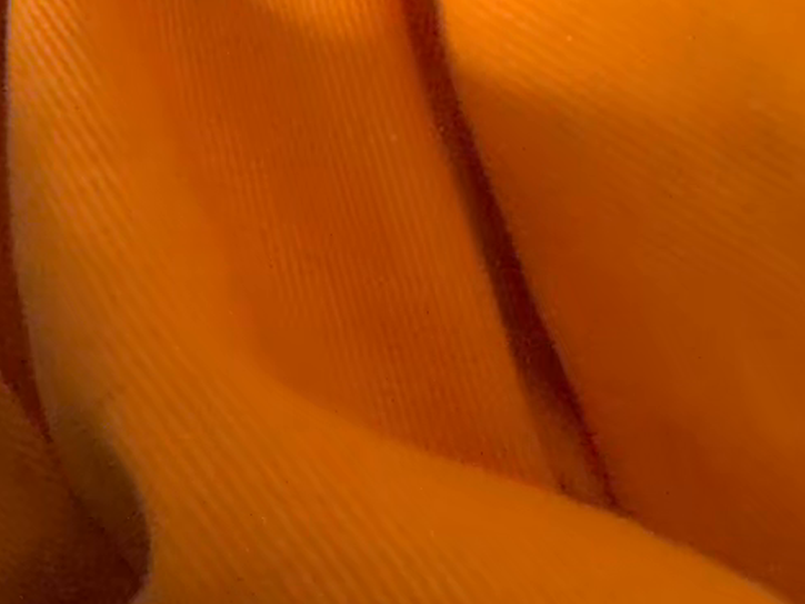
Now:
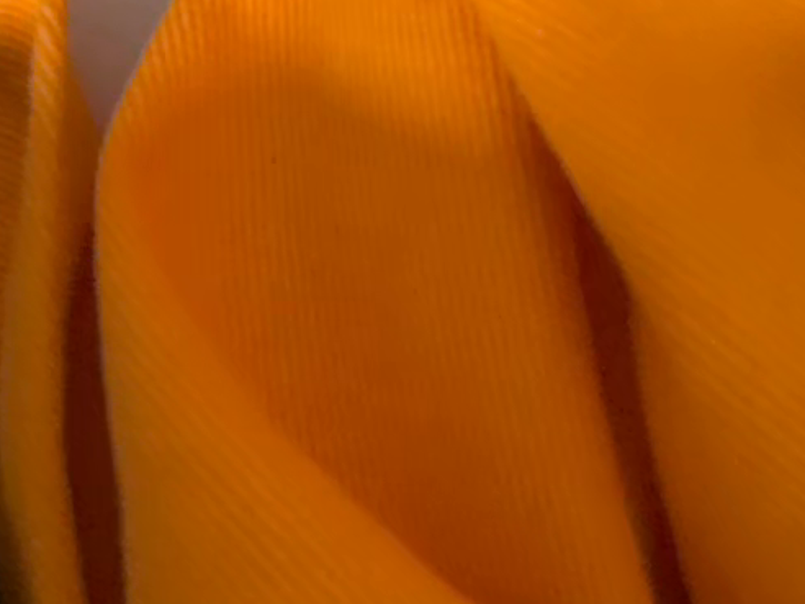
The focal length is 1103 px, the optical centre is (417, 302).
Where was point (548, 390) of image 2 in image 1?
[360, 32]
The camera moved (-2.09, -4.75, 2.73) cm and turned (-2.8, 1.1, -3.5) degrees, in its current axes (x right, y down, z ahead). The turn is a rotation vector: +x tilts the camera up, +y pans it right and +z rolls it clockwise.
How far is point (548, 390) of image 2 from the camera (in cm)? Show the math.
Same point in image 1: (360, 32)
Lens distortion: small, but non-square pixels can throw off triangulation
Depth by eye ≈ 11.1 cm
